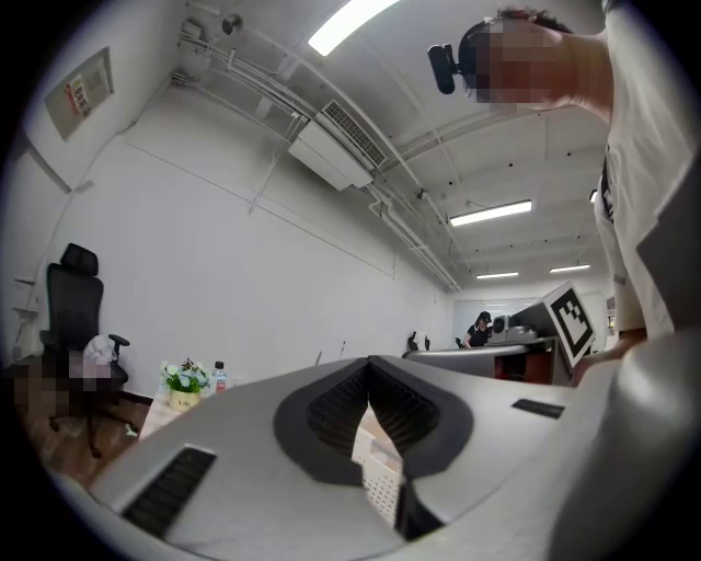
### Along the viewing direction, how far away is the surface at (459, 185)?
~7.1 feet

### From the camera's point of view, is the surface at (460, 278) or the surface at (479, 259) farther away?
the surface at (460, 278)

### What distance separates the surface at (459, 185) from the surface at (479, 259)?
~9.7 feet

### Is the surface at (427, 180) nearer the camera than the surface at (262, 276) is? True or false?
false

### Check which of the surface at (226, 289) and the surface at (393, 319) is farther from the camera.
the surface at (393, 319)

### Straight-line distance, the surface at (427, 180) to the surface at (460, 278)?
~13.2 feet

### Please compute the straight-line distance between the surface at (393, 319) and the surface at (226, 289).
~8.4 feet

